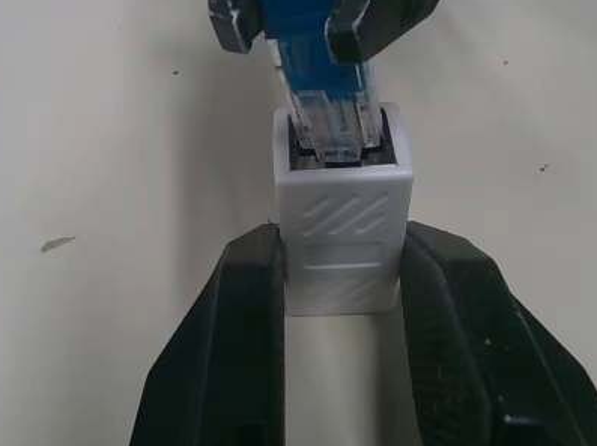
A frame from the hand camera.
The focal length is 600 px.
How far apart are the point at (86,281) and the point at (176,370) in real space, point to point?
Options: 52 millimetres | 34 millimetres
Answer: 52 millimetres
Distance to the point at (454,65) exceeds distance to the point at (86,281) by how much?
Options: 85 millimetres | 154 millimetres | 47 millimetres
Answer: 47 millimetres
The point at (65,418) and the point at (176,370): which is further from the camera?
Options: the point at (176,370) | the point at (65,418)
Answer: the point at (65,418)
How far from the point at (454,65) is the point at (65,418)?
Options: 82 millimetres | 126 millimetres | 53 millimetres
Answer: 126 millimetres
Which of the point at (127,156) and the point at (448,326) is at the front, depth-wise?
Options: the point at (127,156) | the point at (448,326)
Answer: the point at (448,326)
